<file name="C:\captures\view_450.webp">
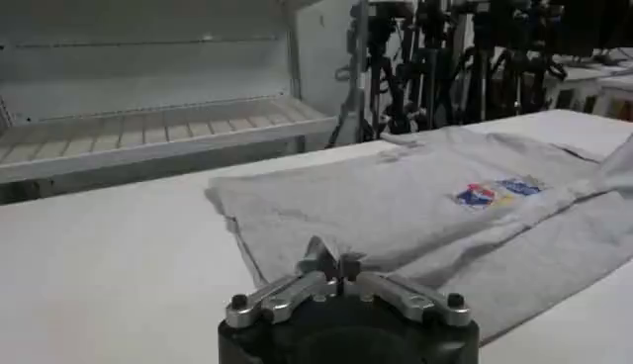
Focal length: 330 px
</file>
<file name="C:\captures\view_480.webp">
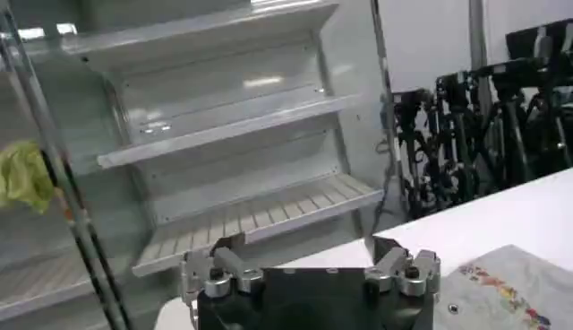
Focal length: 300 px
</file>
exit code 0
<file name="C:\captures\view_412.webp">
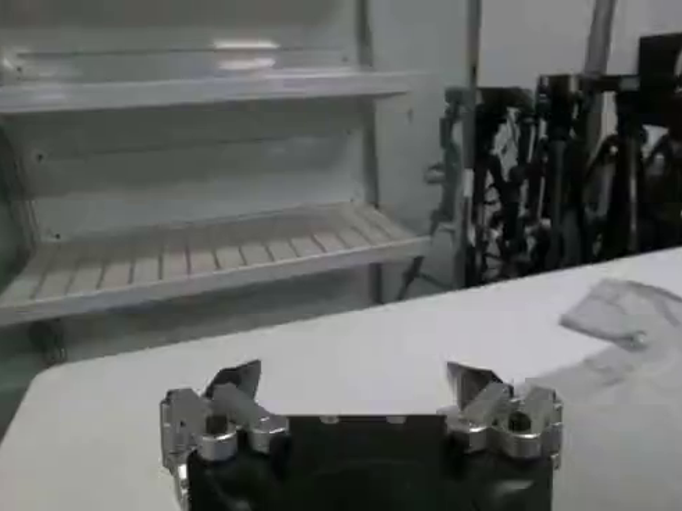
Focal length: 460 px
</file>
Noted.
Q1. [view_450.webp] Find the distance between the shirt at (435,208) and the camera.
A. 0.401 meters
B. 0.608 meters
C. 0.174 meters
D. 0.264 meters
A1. A. 0.401 meters

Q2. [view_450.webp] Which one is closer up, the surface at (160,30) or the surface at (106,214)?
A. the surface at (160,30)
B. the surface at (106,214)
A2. B. the surface at (106,214)

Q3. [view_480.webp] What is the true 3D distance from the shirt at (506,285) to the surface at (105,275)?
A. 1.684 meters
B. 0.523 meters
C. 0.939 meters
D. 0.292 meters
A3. C. 0.939 meters

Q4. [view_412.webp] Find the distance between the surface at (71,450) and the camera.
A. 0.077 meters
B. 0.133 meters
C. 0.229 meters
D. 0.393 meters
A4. D. 0.393 meters

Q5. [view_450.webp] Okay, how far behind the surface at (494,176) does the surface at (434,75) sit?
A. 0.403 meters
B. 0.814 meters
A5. B. 0.814 meters

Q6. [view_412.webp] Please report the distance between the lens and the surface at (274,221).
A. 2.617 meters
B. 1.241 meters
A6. B. 1.241 meters

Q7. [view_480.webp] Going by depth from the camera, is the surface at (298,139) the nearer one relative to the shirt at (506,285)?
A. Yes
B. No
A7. B. No

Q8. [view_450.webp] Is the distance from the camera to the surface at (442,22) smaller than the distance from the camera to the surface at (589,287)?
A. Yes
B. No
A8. B. No

